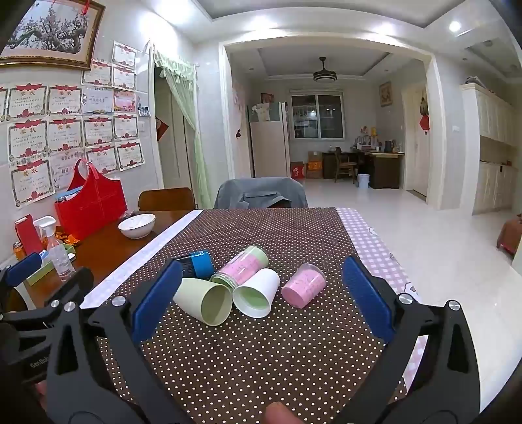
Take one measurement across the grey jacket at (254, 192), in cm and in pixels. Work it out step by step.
Actual size: about 49.3 cm
Edge pixels: (217, 193), (304, 192)
Size in the image = sqrt((304 - 217)^2 + (193 - 192)^2) = 87 px
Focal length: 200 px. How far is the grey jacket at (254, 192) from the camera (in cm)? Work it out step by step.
Depth = focal length * actual size / size in the image = 200 * 49.3 / 87 = 113.3 cm
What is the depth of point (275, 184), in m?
1.122
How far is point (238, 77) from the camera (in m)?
3.028
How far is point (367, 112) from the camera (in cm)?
427.8
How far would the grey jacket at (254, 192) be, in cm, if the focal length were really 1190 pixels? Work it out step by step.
Depth = focal length * actual size / size in the image = 1190 * 49.3 / 87 = 674.3 cm
